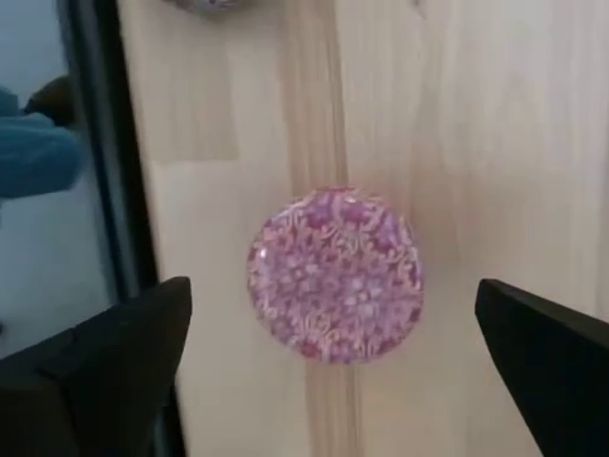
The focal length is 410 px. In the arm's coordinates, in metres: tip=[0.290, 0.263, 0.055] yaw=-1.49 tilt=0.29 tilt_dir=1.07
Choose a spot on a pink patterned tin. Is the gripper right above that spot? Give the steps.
Pink patterned tin: at (335, 274)
Spot straight below the gripper: (353, 265)
Offset right in the picture ≈ -0.005 m
Offset up in the picture ≈ -0.004 m
Picture right, in the arm's axes = (cos(yaw), sin(yaw)) = (cos(-1.49), sin(-1.49)) = (0.081, -0.997)
Picture up, in the arm's axes = (-sin(yaw), cos(yaw)) = (0.997, 0.081)
Move = offset right × picture right + offset up × picture up = -0.005 × (0.081, -0.997) + (-0.004) × (0.997, 0.081) = (-0.004, 0.005) m
New position = tip + move = (0.290, 0.263) + (-0.004, 0.005) = (0.286, 0.268) m
Distance to move = √((-0.004)² + 0.005²) = 0.006 m
Lined up (within 0.02 m)? 0.006 < 0.02, so yes
